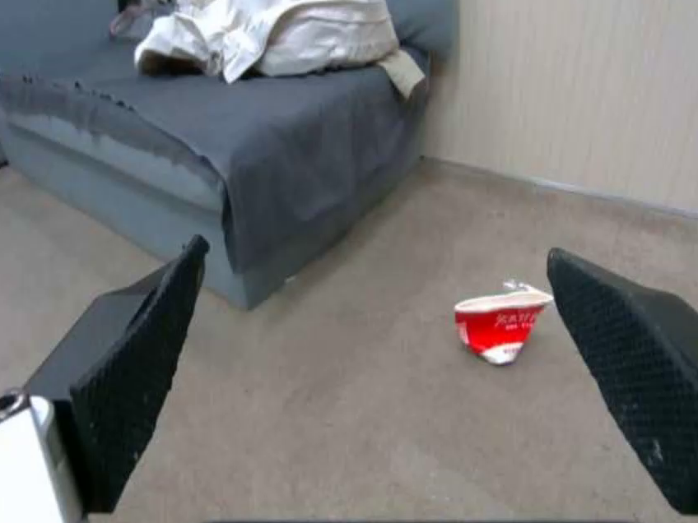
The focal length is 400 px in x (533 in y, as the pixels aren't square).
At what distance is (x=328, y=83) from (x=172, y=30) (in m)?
0.390

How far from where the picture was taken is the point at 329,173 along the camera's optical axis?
0.835 meters

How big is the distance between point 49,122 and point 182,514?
94.5cm

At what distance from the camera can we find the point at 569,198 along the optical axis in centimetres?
107.8

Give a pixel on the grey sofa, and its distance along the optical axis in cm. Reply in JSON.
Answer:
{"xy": [264, 160], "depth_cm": 69.4}

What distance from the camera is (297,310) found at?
817 millimetres

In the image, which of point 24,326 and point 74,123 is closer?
point 24,326

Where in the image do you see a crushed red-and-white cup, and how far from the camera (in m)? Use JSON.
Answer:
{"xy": [499, 326], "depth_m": 0.663}

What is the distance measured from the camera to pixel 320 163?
80.7 centimetres

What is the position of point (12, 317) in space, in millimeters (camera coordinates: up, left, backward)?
(-91, 730, -868)

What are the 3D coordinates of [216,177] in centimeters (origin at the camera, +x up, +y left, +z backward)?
(10.3, 21.5, -66.1)

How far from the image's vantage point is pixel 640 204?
1.021 metres

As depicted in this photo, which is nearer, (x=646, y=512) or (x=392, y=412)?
(x=646, y=512)

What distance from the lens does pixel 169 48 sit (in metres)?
0.937

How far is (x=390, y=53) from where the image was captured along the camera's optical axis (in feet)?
3.241

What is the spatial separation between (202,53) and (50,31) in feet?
2.935

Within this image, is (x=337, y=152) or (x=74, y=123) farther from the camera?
(x=74, y=123)

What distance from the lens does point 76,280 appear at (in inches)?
37.61

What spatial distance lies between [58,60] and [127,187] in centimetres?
66.7
